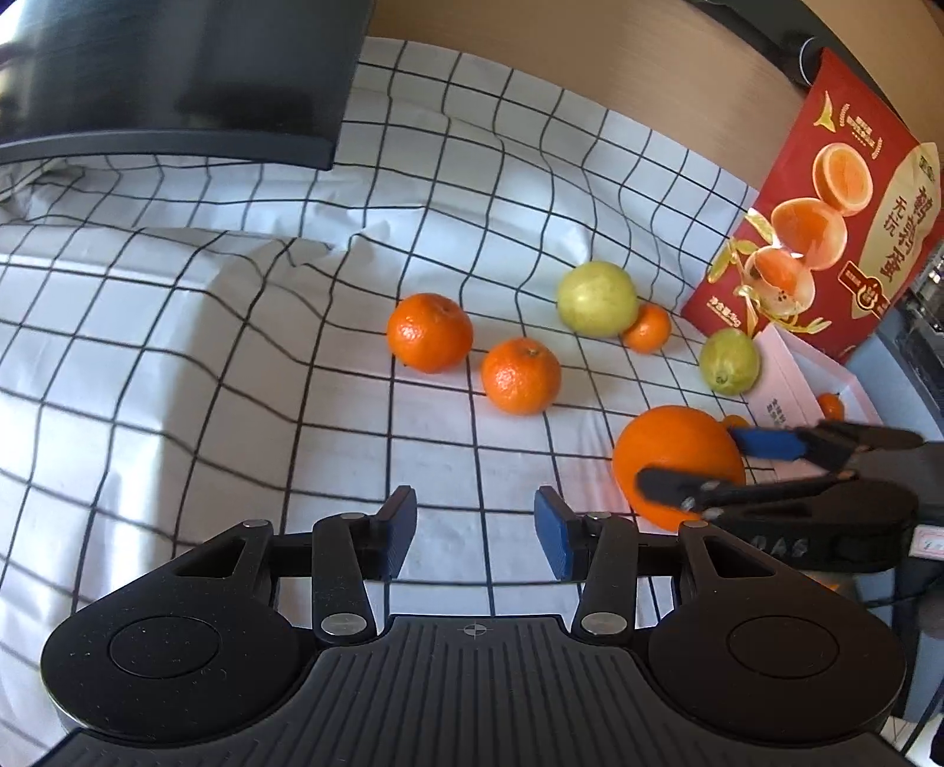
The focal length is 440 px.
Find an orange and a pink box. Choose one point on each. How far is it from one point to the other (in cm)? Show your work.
Orange: pixel (428, 331), depth ≈ 23.5 cm
Pink box: pixel (797, 374), depth ≈ 31.1 cm
Difference in the image plane ≈ 31.0 cm
Depth difference = 31.1 - 23.5 = 7.6 cm
Total distance = √(difference in the image plane² + depth difference²) = √(31.0² + 7.6²) = 31.9 cm
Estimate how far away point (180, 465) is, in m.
0.152
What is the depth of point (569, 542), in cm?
10.3
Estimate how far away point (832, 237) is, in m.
0.304
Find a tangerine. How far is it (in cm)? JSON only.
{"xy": [650, 331], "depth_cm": 33.0}
